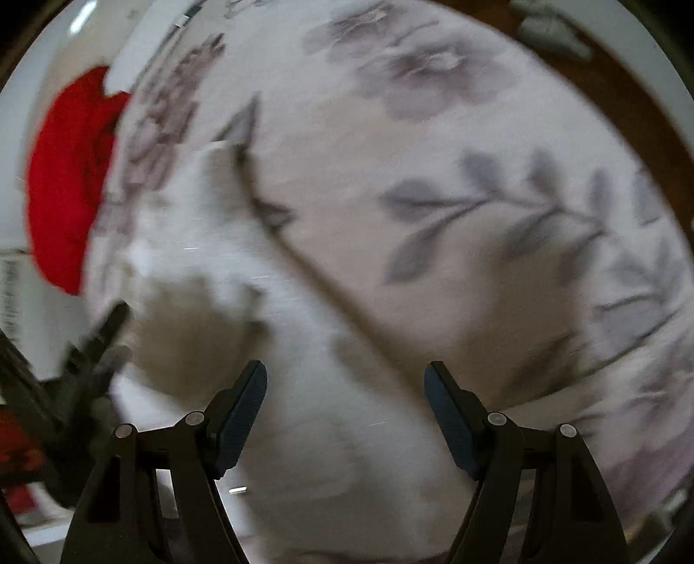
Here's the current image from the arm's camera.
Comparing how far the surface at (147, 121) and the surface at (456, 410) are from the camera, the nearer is the surface at (456, 410).
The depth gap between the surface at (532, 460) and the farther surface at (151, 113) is 23.5cm.
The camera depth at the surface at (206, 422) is 7.0cm.
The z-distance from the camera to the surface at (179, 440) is 6.0cm.
